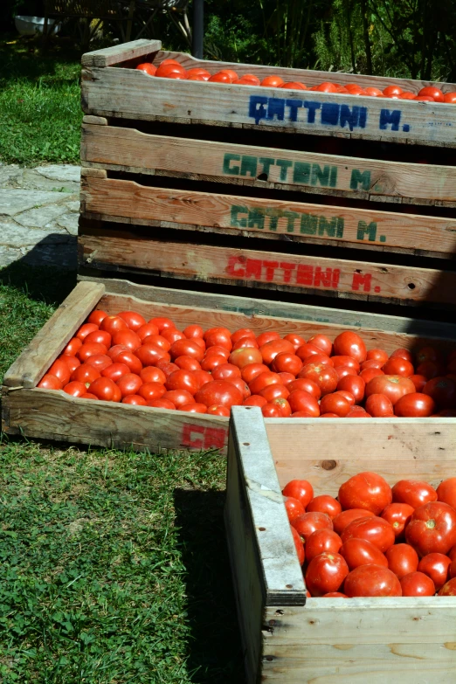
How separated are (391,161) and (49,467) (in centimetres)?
223

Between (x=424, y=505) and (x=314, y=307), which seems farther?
(x=314, y=307)

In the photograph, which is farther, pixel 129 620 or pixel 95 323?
pixel 95 323

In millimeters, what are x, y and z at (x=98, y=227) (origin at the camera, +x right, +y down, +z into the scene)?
(-689, -608, 4359)

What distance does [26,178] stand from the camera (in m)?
7.05

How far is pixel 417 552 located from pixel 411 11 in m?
6.80

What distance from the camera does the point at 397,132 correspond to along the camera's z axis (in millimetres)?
3947

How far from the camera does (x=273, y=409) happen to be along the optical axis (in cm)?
341

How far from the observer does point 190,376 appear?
3709 millimetres

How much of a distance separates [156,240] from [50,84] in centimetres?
637

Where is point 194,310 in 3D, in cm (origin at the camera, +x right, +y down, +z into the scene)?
(-18, -16, 428)

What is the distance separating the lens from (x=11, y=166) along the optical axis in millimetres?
7301

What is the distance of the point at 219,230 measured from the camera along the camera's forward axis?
13.8 feet

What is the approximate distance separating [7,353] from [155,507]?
58.8 inches

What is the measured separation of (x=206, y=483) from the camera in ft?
10.9

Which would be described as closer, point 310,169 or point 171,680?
point 171,680

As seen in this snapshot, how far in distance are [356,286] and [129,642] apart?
2305 millimetres

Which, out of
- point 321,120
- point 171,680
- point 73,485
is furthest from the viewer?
point 321,120

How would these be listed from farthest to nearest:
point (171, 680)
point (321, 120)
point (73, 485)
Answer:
1. point (321, 120)
2. point (73, 485)
3. point (171, 680)

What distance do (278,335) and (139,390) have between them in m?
0.85

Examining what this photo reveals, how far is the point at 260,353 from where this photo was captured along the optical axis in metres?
3.98

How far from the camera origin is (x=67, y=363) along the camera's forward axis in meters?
3.75

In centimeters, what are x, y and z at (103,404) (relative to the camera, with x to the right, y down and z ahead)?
(-51, 25, 334)
